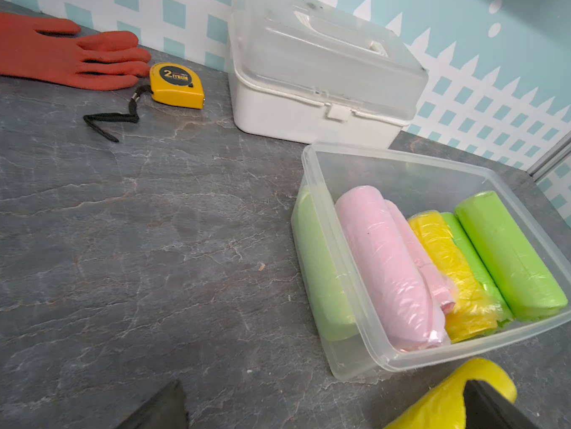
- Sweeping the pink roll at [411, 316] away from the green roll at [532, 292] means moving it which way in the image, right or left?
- Left.
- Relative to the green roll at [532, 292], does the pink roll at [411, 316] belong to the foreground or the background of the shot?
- The foreground.
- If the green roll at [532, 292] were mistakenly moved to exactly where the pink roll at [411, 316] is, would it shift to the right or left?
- Left.
